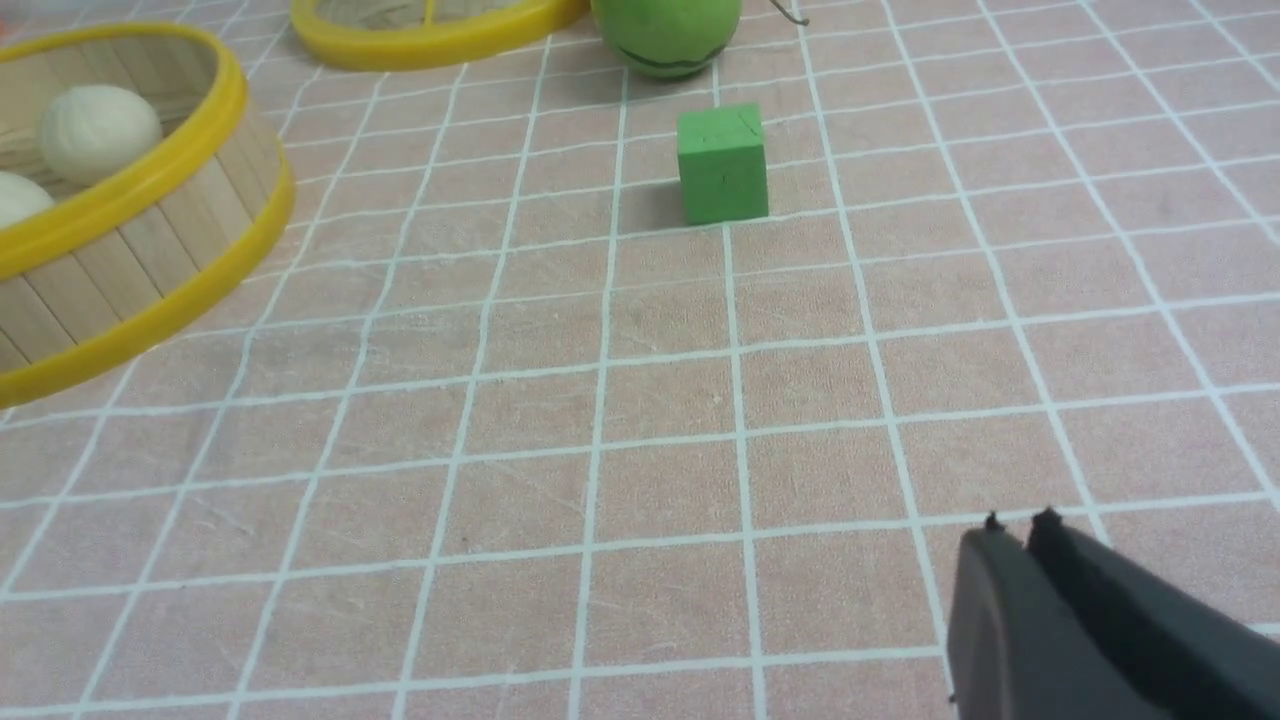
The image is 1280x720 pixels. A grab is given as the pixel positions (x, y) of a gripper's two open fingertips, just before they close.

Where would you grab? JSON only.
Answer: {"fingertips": [[664, 191], [791, 176]]}

